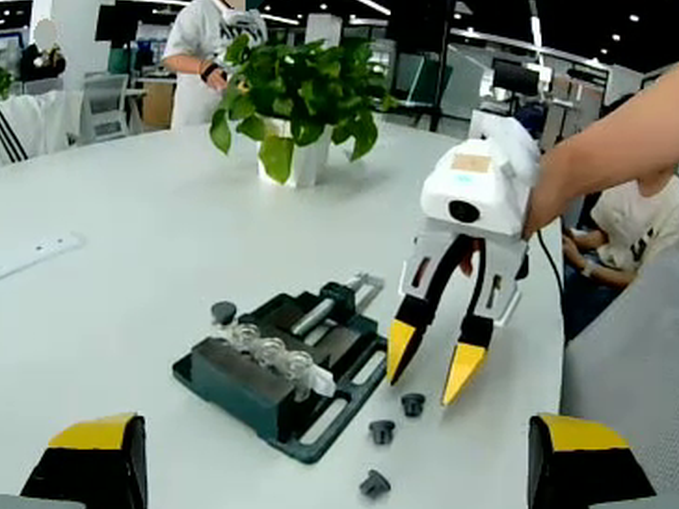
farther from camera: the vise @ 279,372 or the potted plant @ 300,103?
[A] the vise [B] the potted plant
B
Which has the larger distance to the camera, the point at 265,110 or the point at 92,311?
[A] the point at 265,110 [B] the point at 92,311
A
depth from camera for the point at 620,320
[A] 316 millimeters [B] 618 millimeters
A
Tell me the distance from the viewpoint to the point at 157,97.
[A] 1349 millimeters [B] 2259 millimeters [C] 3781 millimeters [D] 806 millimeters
C
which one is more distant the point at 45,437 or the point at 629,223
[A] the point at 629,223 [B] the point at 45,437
A
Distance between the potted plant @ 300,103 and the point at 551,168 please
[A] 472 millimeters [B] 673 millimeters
A
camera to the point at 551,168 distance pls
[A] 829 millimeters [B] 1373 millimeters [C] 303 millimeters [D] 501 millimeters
C
